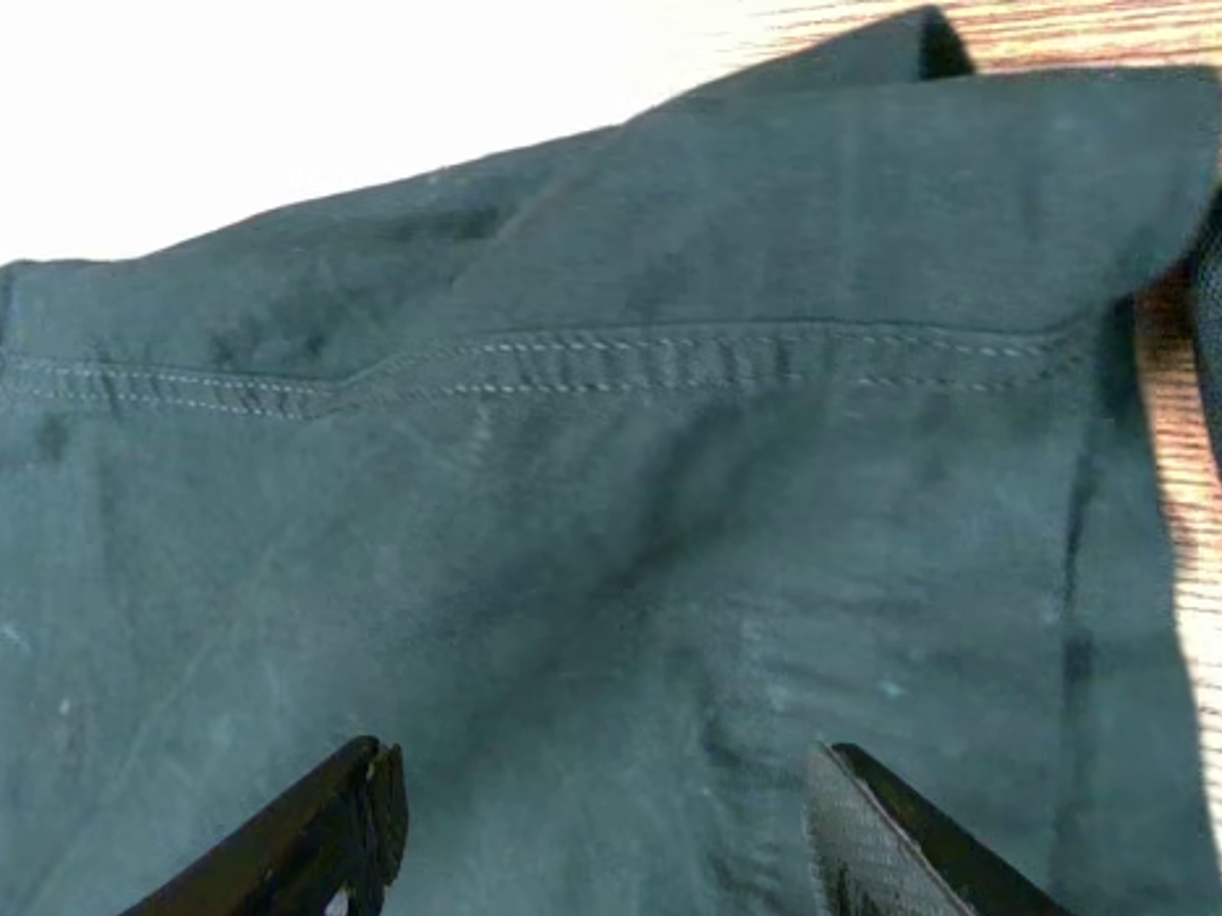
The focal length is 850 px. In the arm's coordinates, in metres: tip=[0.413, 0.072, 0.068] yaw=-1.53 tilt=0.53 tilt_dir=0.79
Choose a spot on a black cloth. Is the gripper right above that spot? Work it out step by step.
Black cloth: pixel (563, 501)
Spot straight below the gripper: (748, 634)
Error right in the picture ≈ -0.038 m
Error up in the picture ≈ 0.025 m
Picture right, in the arm's axes = (cos(yaw), sin(yaw)) = (cos(-1.53), sin(-1.53)) = (0.041, -0.999)
Picture up, in the arm's axes = (-sin(yaw), cos(yaw)) = (0.999, 0.041)
Move = error right · picture right + error up · picture up = -0.038 · (0.041, -0.999) + 0.025 · (0.999, 0.041) = (0.023, 0.039) m
Goal = tip + move = (0.413, 0.072) + (0.023, 0.039) = (0.436, 0.111) m
Distance to move = √(0.023² + 0.039²) = 0.045 m
Lined up (within 0.02 m)? 0.045 ≥ 0.02, so no
